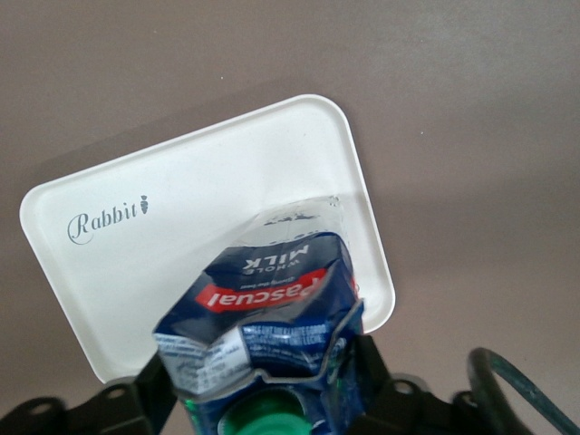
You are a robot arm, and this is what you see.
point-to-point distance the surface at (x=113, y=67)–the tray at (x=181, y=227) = 15 cm
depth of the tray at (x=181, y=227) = 32 cm
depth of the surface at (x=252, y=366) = 12 cm
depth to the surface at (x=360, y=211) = 30 cm
